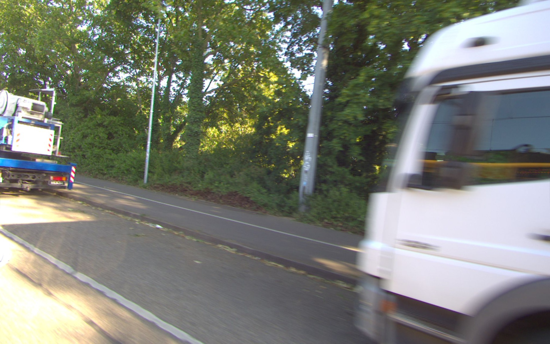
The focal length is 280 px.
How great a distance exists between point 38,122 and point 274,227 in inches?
336

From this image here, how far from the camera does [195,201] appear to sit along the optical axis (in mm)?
11193

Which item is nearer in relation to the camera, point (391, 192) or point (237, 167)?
point (391, 192)

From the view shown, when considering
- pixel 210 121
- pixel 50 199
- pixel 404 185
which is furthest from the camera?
pixel 210 121

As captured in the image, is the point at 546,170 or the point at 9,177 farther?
the point at 9,177

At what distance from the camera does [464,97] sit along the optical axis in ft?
6.15

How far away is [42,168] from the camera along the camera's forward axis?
338 inches

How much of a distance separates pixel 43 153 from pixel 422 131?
10.3 m

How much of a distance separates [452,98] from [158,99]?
1917cm

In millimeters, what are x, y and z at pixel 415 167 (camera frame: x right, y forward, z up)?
(1086, 2206, 91)

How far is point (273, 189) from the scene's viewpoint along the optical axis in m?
11.4

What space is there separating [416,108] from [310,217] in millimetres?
6890

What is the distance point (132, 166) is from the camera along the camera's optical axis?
14.6m

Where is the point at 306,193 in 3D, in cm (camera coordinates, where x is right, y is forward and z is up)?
(106, 993, -47)

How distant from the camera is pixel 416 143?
224 cm

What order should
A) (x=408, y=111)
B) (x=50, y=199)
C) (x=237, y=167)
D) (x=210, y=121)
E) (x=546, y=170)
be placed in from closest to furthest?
(x=546, y=170), (x=408, y=111), (x=50, y=199), (x=237, y=167), (x=210, y=121)

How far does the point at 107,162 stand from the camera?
50.7 feet

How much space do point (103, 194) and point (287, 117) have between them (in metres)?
7.84

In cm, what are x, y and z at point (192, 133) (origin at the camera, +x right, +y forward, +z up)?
(-375, 1271, 201)

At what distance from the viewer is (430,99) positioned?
225 centimetres

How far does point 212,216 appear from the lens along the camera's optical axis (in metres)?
8.39

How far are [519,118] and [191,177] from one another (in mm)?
10851

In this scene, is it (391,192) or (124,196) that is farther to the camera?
(124,196)
